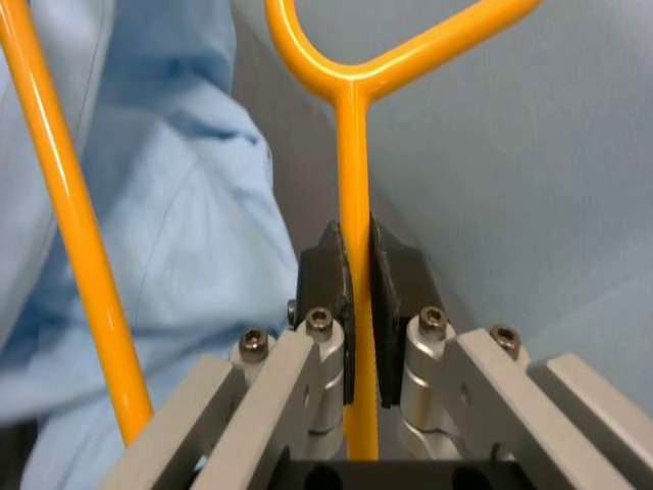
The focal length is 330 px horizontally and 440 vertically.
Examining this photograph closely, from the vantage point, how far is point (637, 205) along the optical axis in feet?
1.364

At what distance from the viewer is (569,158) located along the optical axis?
437mm

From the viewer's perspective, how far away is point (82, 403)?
210 mm

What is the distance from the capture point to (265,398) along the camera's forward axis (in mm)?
64

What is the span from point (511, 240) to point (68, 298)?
0.542 meters

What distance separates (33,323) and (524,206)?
55.8 centimetres

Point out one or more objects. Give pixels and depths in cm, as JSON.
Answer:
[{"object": "shirt", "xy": [174, 225], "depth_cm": 26.2}, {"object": "orange rod", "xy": [354, 184], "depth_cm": 11.8}]

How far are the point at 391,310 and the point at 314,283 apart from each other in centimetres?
2.3

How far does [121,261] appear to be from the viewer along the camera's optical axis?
238 mm

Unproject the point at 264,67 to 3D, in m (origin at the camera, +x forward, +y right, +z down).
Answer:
(0.558, -0.099, -0.226)

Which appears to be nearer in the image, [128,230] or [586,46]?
[128,230]

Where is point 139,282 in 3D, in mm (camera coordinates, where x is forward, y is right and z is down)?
(238, -133, 19)

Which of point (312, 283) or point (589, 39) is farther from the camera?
point (589, 39)

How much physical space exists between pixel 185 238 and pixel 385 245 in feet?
0.648

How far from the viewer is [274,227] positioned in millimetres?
316

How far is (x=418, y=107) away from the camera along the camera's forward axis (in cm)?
51.8

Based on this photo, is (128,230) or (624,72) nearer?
(128,230)

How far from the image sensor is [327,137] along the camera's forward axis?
0.567 metres
